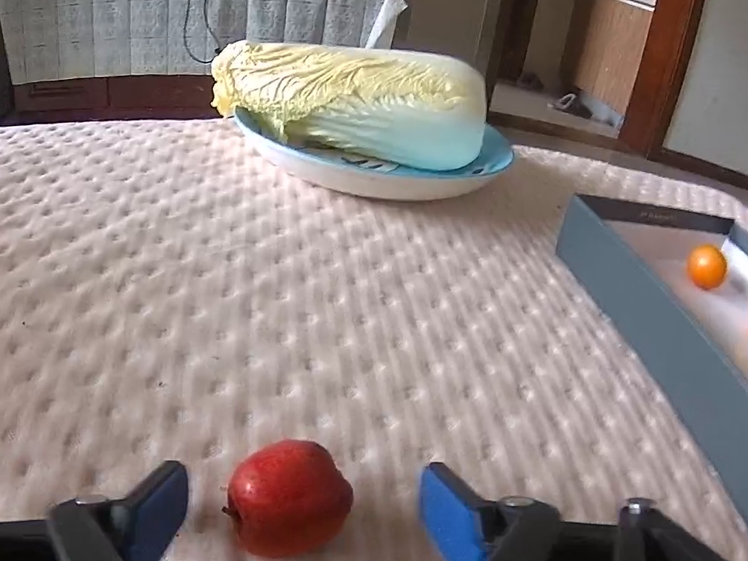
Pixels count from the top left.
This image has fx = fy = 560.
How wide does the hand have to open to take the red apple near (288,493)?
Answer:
about 0.033 meters
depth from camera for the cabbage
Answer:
about 0.337 meters
